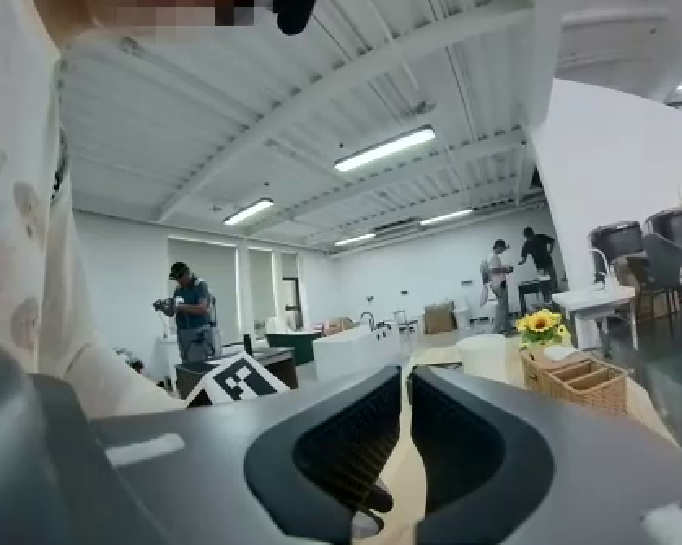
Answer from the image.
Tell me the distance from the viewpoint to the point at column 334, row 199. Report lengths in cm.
Roughly 413.1 centimeters.

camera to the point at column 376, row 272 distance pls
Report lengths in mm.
Roughly 5259 millimeters.

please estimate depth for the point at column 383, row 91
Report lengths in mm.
Roughly 1924 millimeters.

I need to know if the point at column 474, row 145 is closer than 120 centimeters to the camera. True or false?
False.

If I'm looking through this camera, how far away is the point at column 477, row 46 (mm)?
Roughly 1286 millimeters.

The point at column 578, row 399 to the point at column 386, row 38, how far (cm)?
Roughly 225.2 centimeters.

